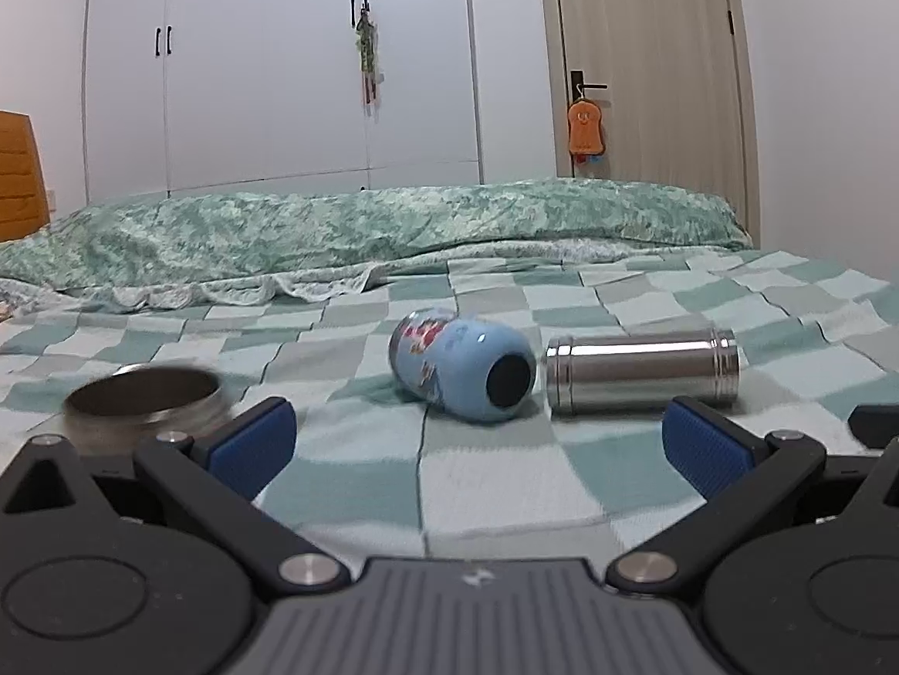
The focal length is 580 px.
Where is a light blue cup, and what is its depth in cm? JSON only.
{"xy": [464, 374], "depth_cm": 43.0}
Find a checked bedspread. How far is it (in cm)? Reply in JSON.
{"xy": [522, 486], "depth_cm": 33.4}
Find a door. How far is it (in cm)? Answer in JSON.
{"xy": [646, 22], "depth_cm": 223.7}
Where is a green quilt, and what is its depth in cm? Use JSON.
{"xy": [360, 223], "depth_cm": 110.7}
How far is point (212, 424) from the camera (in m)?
0.207
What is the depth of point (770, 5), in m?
2.077
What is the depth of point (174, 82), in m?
2.091
